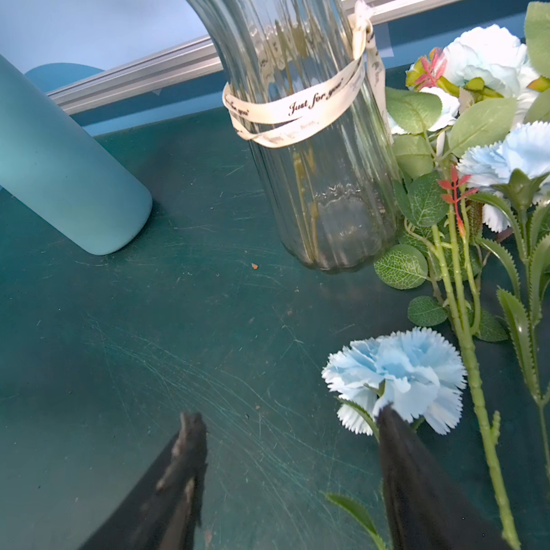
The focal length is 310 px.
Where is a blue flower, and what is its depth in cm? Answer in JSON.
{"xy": [411, 361], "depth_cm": 15.6}
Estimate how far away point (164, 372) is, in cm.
26.4
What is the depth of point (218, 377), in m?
0.24
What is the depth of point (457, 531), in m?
0.06
